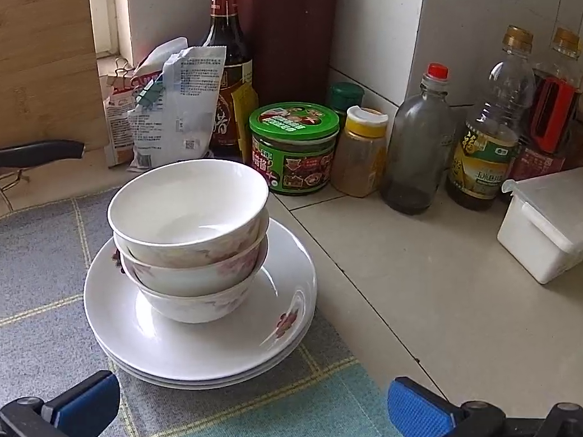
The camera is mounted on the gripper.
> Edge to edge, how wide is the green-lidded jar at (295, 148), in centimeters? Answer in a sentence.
The width of the green-lidded jar at (295, 148) is 9.4 centimeters.
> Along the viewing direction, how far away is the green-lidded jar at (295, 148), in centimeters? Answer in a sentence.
The camera sees the green-lidded jar at (295, 148) at a depth of 42.9 centimeters.
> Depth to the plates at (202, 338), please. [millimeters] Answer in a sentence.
The camera is separated from the plates at (202, 338) by 312 millimeters.
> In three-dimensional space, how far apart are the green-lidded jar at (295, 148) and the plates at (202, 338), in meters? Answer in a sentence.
Going straight from the green-lidded jar at (295, 148) to the plates at (202, 338) covers 0.233 meters.
